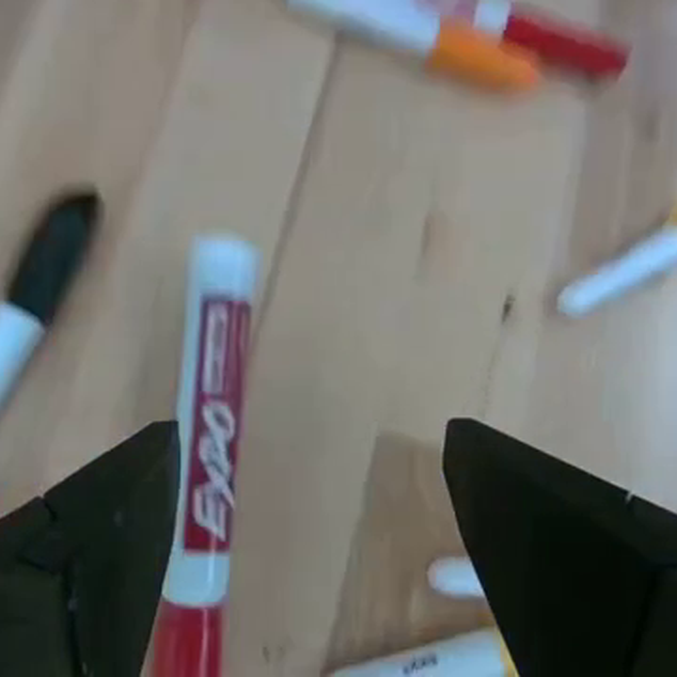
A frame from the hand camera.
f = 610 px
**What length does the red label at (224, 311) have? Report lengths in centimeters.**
6.4 cm

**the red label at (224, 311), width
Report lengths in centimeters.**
1.2 cm

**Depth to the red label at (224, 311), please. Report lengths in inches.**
6.2 in

